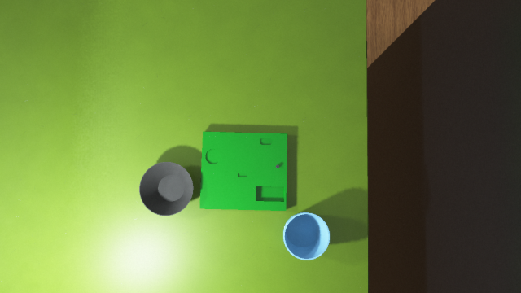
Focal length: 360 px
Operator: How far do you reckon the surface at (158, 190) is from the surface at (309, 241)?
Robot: 388 millimetres
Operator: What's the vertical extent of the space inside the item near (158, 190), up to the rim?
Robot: 50 millimetres
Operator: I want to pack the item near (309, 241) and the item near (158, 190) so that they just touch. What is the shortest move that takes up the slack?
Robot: 223 millimetres
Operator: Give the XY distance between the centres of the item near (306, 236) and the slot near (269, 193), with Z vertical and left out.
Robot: 118 millimetres
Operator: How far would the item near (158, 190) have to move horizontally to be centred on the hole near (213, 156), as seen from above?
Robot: 129 millimetres
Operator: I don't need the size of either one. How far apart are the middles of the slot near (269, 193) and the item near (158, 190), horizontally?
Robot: 241 millimetres
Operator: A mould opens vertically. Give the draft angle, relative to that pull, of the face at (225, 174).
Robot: 90°
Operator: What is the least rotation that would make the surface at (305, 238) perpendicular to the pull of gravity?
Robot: 0°
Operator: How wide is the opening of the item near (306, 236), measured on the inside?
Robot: 96 millimetres
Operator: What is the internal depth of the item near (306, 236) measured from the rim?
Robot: 84 millimetres
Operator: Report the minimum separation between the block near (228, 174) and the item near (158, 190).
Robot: 25 millimetres
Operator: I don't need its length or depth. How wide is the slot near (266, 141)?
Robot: 17 millimetres
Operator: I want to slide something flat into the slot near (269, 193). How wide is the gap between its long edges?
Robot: 35 millimetres
